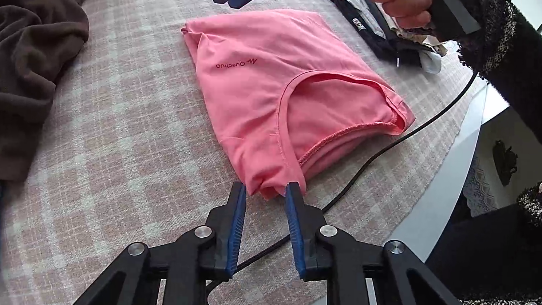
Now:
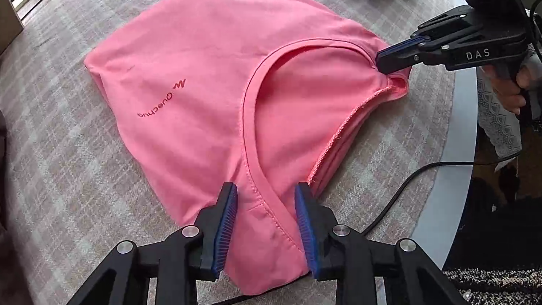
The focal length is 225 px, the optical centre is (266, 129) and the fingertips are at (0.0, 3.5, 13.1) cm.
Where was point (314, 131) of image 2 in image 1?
[326, 124]
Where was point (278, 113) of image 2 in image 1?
[306, 104]
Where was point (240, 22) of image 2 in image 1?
[300, 45]
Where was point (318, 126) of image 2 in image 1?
[329, 123]
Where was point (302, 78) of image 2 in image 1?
[329, 94]
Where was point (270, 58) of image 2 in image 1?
[312, 72]
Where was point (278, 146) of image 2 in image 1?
[300, 119]
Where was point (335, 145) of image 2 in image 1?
[337, 139]
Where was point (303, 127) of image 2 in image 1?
[319, 119]
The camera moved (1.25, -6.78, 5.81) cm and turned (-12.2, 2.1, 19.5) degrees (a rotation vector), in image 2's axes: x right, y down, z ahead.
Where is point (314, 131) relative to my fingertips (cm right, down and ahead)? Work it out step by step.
Same point in image 1: (326, 124)
Lens distortion: small
With the camera's turn undone = (326, 124) rotated by (12.2, -2.1, -19.5) degrees = (306, 57)
Disparity in y = 57 - 131 = -74 px
Pixels from centre = 57 - 129 = -72 px
Depth = (focal length * move down - pixels from centre * move ahead) / disparity = (225 * (-6.78) - (-72) * 5.81) / (-74) = (-1525.5 - (-418.32)) / (-74) = -1107.18 / (-74) = 15.0 cm
Right of the camera = (x - centre x) * depth / focal length = (314 - 266) * 15.0 / 225 = 3.2 cm
Down from the camera = (y - centre y) * depth / focal length = (131 - 129) * 15.0 / 225 = 0.1 cm
From the fingertips = (right, down, depth) - fingertips = (3.2, 0.1, 15.0) - (0.0, 3.5, 13.1) = (3.2, -3.4, 1.9) cm
Would closing now pinch that exact spot? no
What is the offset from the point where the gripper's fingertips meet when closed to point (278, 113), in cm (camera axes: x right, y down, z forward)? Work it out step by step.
Same point in image 1: (306, 104)
Lens distortion: small
With the camera's turn undone = (306, 104) rotated by (12.2, -2.1, -19.5) degrees = (280, 43)
Disparity in y = 43 - 113 = -70 px
Pixels from centre = 43 - 129 = -86 px
Depth = (focal length * move down - pixels from centre * move ahead) / disparity = (225 * (-6.78) - (-86) * 5.81) / (-70) = (-1525.5 - (-499.66)) / (-70) = -1025.84 / (-70) = 14.7 cm
Right of the camera = (x - centre x) * depth / focal length = (278 - 266) * 14.7 / 225 = 0.8 cm
Down from the camera = (y - centre y) * depth / focal length = (113 - 129) * 14.7 / 225 = -1.0 cm
From the fingertips = (right, down, depth) - fingertips = (0.8, -1.0, 14.7) - (0.0, 3.5, 13.1) = (0.8, -4.5, 1.6) cm
Would closing now pinch that exact spot? no
